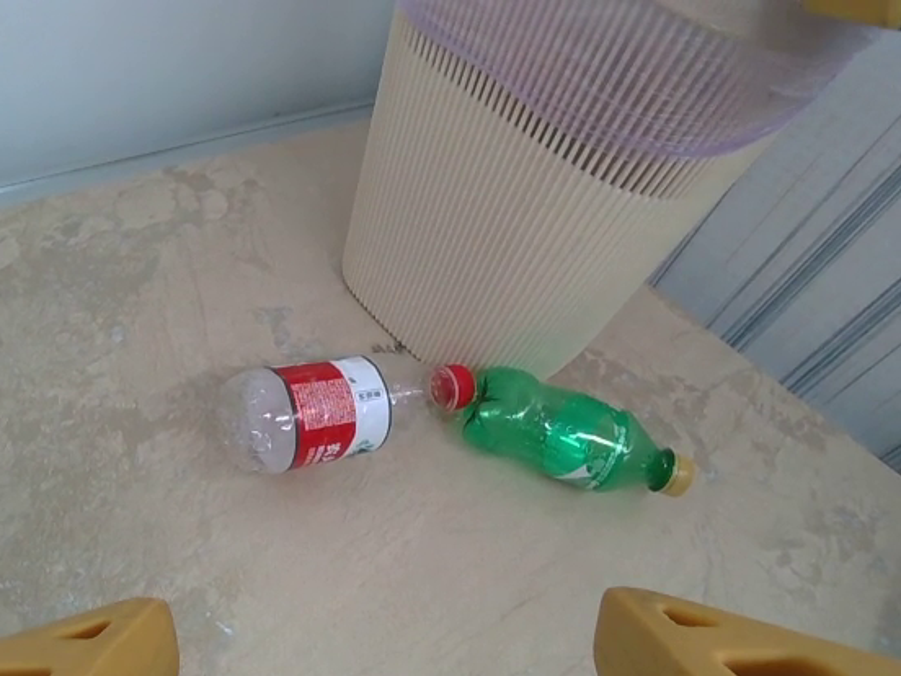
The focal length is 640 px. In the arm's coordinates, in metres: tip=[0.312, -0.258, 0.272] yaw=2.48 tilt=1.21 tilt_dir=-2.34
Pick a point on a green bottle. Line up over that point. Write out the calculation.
Green bottle: at (583, 441)
Going straight down, the gripper lands: below the image
Gap right in the image ≈ 0.194 m
Gap up in the image ≈ 0.221 m
Image right, in the arm's axes = (cos(yaw), sin(yaw)) = (cos(2.48), sin(2.48)) = (-0.789, 0.614)
Image up, in the arm's axes = (-sin(yaw), cos(yaw)) = (-0.614, -0.789)
Move = gap right · image right + gap up · image up = 0.194 · (-0.789, 0.614) + 0.221 · (-0.614, -0.789) = (-0.289, -0.055) m
Target = tip + move = (0.312, -0.258) + (-0.289, -0.055) = (0.023, -0.313) m
Distance to move = √((-0.289)² + (-0.055)²) = 0.294 m
Lined up before moving (within 0.02 m)? 0.294 ≥ 0.02, so no
